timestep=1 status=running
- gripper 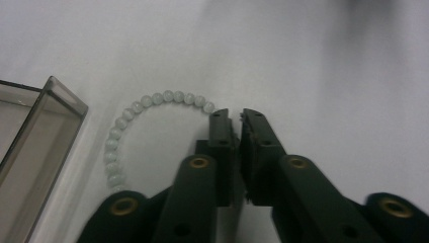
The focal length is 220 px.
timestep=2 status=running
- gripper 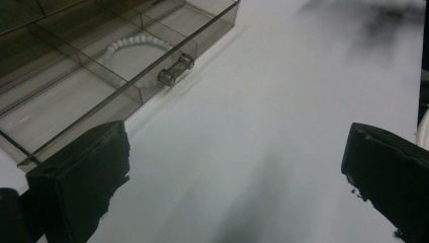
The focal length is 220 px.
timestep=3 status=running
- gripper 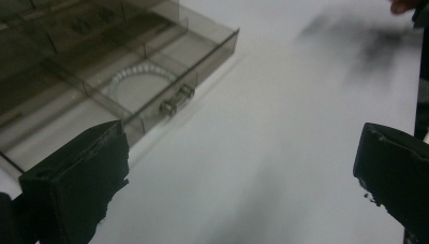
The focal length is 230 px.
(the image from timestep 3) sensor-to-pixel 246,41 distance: 0.290 metres
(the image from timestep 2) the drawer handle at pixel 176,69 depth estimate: 0.176 metres
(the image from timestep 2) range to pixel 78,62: 0.181 metres
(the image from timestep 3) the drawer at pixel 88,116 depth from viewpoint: 0.190 metres
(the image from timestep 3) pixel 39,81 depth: 0.203 metres
